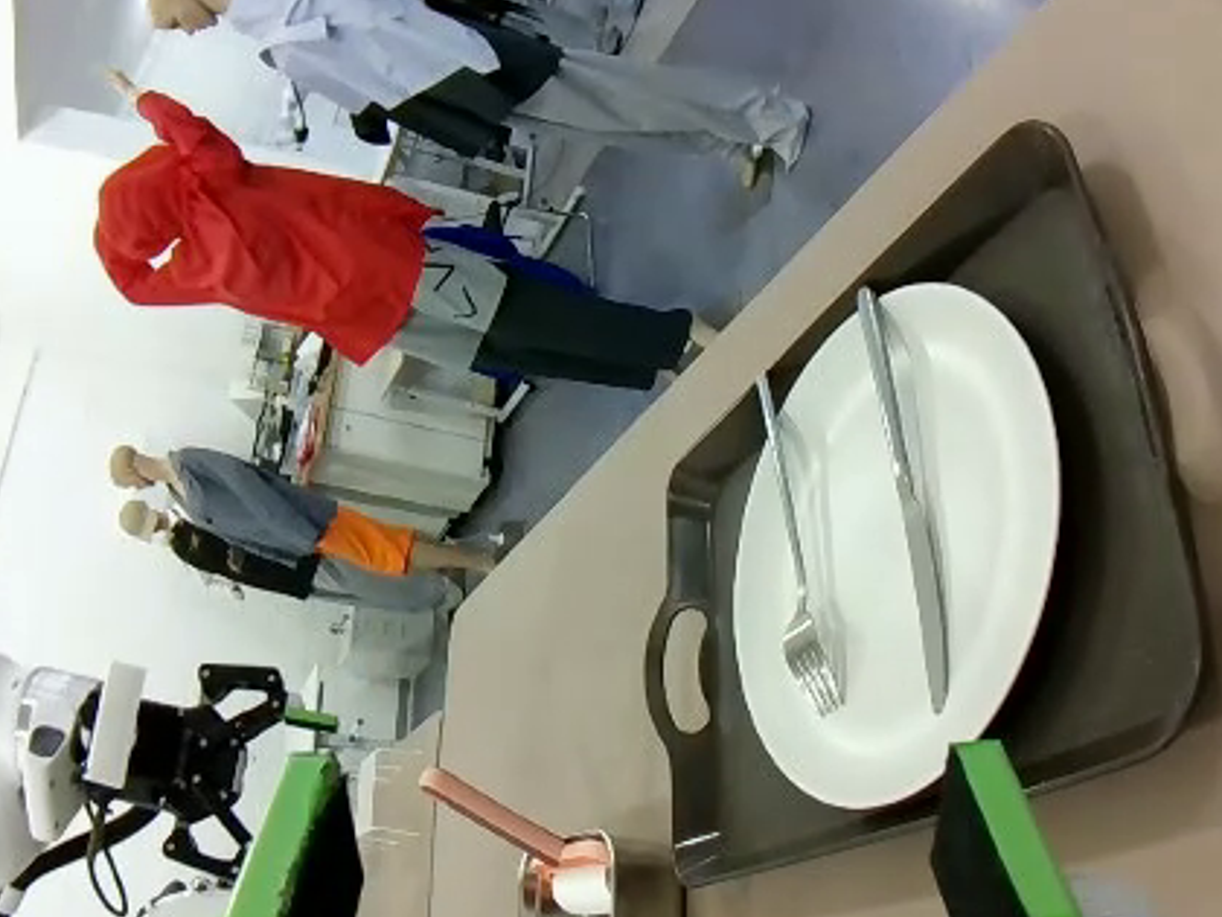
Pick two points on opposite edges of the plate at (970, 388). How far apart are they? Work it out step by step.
Physical size ≈ 25.4 cm
Edges: (839, 803), (954, 286)
Size in the image = √((954 − 839)² + (803 − 286)²) = 530 px
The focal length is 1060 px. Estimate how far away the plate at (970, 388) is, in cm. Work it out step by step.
Depth = focal length × physical size / size in the image = 1060 × 25.4 / 530 = 50.8 cm
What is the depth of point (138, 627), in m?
4.818
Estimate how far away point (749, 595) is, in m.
0.611
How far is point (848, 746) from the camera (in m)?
0.504
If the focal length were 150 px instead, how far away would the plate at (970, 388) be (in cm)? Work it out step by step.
Depth = focal length × physical size / size in the image = 150 × 25.4 / 530 = 7.2 cm
